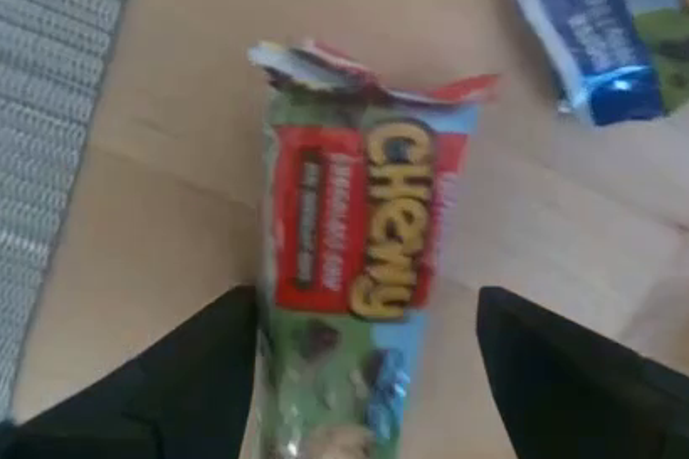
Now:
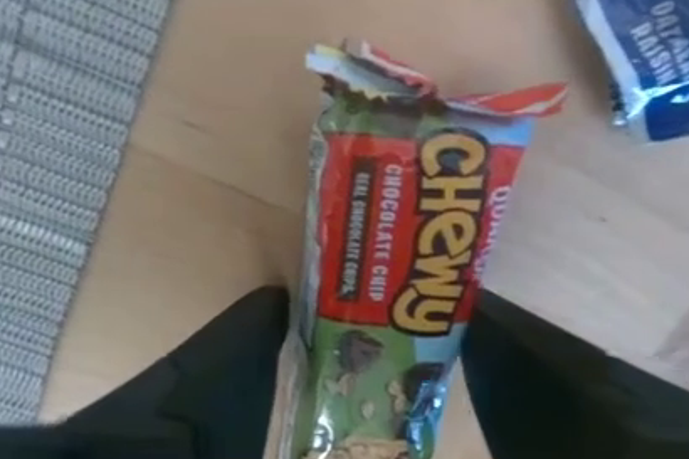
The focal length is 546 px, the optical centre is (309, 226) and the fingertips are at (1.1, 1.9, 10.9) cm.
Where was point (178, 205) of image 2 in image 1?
[139, 204]
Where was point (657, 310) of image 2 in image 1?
[616, 293]
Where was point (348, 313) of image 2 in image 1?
[305, 302]
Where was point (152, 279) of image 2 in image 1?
[116, 279]
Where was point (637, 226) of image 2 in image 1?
[591, 211]
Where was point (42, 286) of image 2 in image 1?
[6, 290]
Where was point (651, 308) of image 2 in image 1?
[609, 292]
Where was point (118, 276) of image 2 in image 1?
[83, 277]
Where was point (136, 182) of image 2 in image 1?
[97, 182]
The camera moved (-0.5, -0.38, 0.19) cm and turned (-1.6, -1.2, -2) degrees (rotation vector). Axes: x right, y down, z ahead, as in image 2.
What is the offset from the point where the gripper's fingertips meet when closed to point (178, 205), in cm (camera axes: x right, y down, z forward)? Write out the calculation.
In image 1: (139, 204)
Lens distortion: small
Without the rotation = (139, 204) rotated by (1.6, 1.2, 2) degrees = (152, 183)
Parallax in x = 152 - 178 = -26 px
Pixels from centre = 152 - 309 = -157 px
Depth = (focal length × move right - pixels from centre × move ahead) / parallax = (546 × (-0.5) - (-157) × 0.19) / (-26) = (-273 - (-29.83)) / (-26) = -243.17 / (-26) = 9.4 cm
Right of the camera = (x - centre x) × depth / focal length = (178 - 309) × 9.4 / 546 = -2.3 cm
Down from the camera = (y - centre y) × depth / focal length = (205 - 226) × 9.4 / 546 = -0.4 cm
Offset = (right, down, depth) - fingertips = (-2.3, -0.4, 9.4) - (1.1, 1.9, 10.9) = (-3.4, -2.3, -1.5) cm
Is that point where the fingertips would close? no
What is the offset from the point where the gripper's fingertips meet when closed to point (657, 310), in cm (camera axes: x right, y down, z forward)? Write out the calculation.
In image 1: (616, 293)
Lens distortion: small
Without the rotation = (616, 293) rotated by (1.6, 1.2, 2) degrees = (628, 289)
Parallax in x = 628 - 657 = -29 px
Pixels from centre = 628 - 309 = 319 px
Depth = (focal length × move right - pixels from centre × move ahead) / parallax = (546 × (-0.5) - 319 × 0.19) / (-29) = (-273 - 60.61) / (-29) = -333.61 / (-29) = 11.5 cm
Right of the camera = (x - centre x) × depth / focal length = (657 - 309) × 11.5 / 546 = 7.3 cm
Down from the camera = (y - centre y) × depth / focal length = (310 - 226) × 11.5 / 546 = 1.8 cm
Offset = (right, down, depth) - fingertips = (7.3, 1.8, 11.5) - (1.1, 1.9, 10.9) = (6.2, -0.1, 0.6) cm
Is that point where the fingertips would close? no
